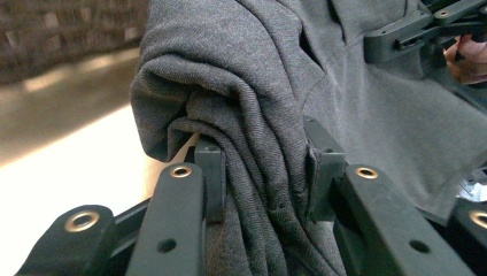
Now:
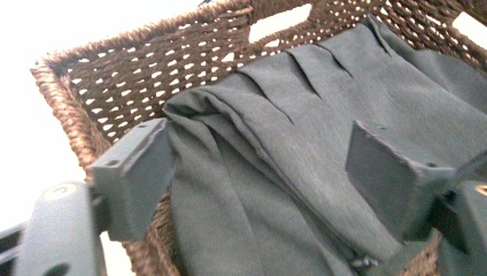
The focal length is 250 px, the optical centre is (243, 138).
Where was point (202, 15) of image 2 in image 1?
out of view
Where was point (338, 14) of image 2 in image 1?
out of view
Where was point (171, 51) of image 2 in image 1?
out of view
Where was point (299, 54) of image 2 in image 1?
out of view
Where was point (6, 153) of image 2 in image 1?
out of view
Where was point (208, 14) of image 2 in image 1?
out of view
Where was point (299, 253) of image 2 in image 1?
out of view
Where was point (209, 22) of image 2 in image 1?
out of view
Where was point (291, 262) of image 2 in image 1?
out of view
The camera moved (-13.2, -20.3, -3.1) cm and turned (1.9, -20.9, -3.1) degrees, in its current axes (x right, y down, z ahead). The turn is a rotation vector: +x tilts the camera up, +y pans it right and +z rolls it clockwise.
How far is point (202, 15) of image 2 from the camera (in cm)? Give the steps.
Same point in image 1: out of view, so can't triangulate
Depth ≈ 17.8 cm
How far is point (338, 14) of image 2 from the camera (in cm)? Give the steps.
Same point in image 1: out of view, so can't triangulate
Depth ≈ 28.1 cm
